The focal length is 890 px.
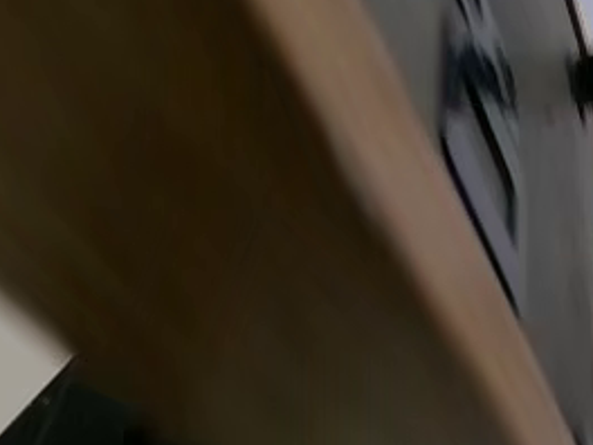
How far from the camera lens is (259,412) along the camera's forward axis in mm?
63

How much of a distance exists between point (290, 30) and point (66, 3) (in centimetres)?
1.1

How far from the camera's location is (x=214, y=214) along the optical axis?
0.166ft

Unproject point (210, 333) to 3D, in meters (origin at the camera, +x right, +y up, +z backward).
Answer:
(-0.005, -0.007, -0.058)

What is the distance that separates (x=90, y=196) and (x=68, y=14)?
1.2 cm

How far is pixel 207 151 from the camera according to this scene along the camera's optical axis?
4.7 cm

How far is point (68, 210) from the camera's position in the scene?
2.11 inches

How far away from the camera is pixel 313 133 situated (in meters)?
0.046

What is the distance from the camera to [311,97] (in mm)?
45

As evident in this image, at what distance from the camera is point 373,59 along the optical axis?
60 millimetres

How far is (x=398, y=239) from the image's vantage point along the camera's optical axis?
0.167 feet

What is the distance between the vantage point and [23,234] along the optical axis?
55mm

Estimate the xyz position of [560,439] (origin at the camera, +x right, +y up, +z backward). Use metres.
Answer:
(0.021, -0.017, -0.069)

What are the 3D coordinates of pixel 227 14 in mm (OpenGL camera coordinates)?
(-3, 10, -42)

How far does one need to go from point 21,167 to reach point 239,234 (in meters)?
0.013
